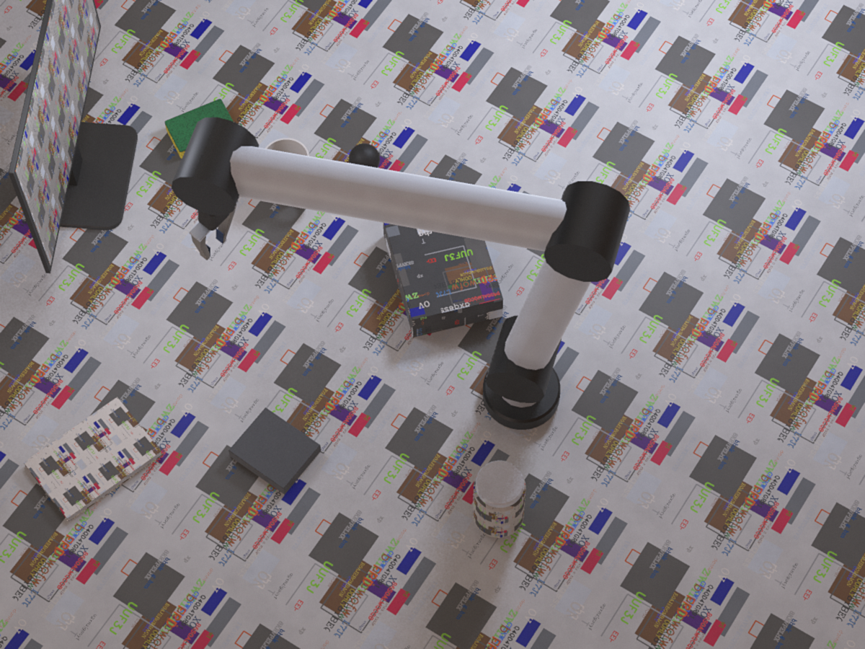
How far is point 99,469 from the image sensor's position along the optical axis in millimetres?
3307

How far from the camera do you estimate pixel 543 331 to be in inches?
120.81

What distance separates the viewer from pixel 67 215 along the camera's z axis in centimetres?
354.4

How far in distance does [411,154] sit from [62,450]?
82.8cm

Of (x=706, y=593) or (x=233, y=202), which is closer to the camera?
(x=233, y=202)

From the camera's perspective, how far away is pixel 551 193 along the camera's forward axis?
356.6cm

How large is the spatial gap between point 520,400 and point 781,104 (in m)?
0.817

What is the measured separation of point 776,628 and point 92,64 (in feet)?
5.101

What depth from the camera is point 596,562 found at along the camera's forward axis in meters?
3.238

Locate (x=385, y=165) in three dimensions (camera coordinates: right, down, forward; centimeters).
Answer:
(-8.5, -28.7, 359.8)

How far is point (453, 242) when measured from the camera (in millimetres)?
3447

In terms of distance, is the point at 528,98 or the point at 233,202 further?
the point at 528,98

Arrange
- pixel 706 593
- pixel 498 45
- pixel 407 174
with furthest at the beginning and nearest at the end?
pixel 498 45
pixel 706 593
pixel 407 174

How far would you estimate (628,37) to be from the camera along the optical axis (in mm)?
3723

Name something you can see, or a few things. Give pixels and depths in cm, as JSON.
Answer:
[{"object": "book", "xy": [93, 458], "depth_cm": 331.6}, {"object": "box", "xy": [274, 451], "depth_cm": 330.9}]

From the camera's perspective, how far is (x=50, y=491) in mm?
3290

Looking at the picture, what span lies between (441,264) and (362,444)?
0.343 metres

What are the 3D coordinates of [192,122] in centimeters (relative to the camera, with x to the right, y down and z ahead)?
(-43.5, -36.7, 361.3)
